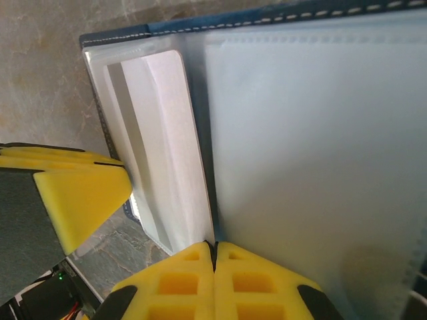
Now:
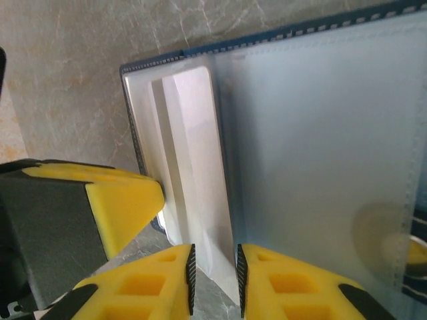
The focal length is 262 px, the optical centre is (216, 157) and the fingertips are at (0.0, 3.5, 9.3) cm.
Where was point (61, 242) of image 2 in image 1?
[10, 238]
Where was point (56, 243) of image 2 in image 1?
[3, 239]
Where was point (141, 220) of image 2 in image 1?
[103, 210]
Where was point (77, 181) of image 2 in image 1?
[24, 169]
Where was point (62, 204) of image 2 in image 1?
[7, 196]
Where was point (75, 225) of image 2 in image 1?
[24, 218]
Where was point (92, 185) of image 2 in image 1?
[42, 174]
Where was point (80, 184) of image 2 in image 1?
[27, 173]
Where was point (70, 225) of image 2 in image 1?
[18, 219]
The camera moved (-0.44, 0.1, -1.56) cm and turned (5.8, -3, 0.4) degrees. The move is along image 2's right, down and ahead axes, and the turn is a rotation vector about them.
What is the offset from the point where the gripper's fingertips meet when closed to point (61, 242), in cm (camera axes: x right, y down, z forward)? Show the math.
Match in image 1: (10, 238)
Lens distortion: small
Without the rotation = (10, 238) rotated by (-5.8, 3, -0.4) degrees = (25, 266)
Parallax in x = 25 - 61 = -36 px
Pixels from centre = 25 - 216 = -191 px
Depth = (focal length × move right - pixels from centre × move ahead) / parallax = (262 × (-0.44) - (-191) × (-1.56)) / (-36) = (-115.28 - 297.96) / (-36) = -413.24 / (-36) = 11.5 cm
Right of the camera = (x - centre x) × depth / focal length = (61 - 216) × 11.5 / 262 = -6.8 cm
Down from the camera = (y - centre y) × depth / focal length = (242 - 157) × 11.5 / 262 = 3.7 cm
From the fingertips = (right, down, depth) - fingertips = (-6.8, 3.7, 11.5) - (0.0, 3.5, 9.3) = (-6.8, 0.2, 2.2) cm
Would the fingertips close on that exact spot? no
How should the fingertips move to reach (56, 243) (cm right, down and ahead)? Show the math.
Match in image 1: (3, 239)
Lens distortion: small
Without the rotation = (3, 239) rotated by (-5.8, 3, -0.4) degrees = (18, 267)
Parallax in x = 18 - 56 = -38 px
Pixels from centre = 18 - 216 = -198 px
Depth = (focal length × move right - pixels from centre × move ahead) / parallax = (262 × (-0.44) - (-198) × (-1.56)) / (-38) = (-115.28 - 308.88) / (-38) = -424.16 / (-38) = 11.2 cm
Right of the camera = (x - centre x) × depth / focal length = (56 - 216) × 11.2 / 262 = -6.8 cm
Down from the camera = (y - centre y) × depth / focal length = (243 - 157) × 11.2 / 262 = 3.7 cm
From the fingertips = (right, down, depth) - fingertips = (-6.8, 3.7, 11.2) - (0.0, 3.5, 9.3) = (-6.8, 0.2, 1.9) cm
Would the fingertips close on that exact spot? no
